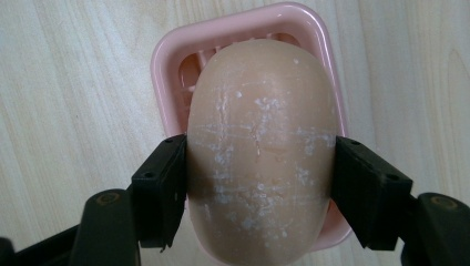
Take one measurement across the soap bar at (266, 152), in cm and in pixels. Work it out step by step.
Actual span ~ 5.0 cm
Endpoints: (187, 152), (334, 152)
Span in pixels = 334 - 187 = 147 px
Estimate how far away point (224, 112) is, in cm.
7.5
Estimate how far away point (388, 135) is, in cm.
14.8
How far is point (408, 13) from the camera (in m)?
0.137
